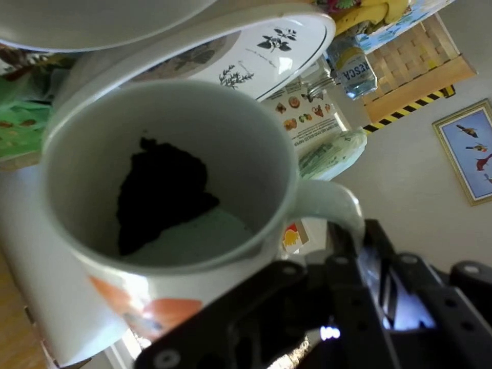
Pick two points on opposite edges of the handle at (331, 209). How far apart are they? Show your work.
Actual span ≈ 3.0 cm
Endpoints: (297, 193), (364, 225)
Span in pixels = sqrt((364 - 297)^2 + (225 - 193)^2) = 74 px
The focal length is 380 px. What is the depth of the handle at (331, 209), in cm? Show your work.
Distance from the camera = focal length * actual span / span in pixels = 380 * 3.0 / 74 = 15.4 cm
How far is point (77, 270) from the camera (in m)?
0.50
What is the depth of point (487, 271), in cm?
11.1
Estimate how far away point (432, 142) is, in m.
2.02
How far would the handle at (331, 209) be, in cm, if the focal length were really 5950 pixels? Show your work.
Distance from the camera = focal length * actual span / span in pixels = 5950 * 3.0 / 74 = 241.2 cm
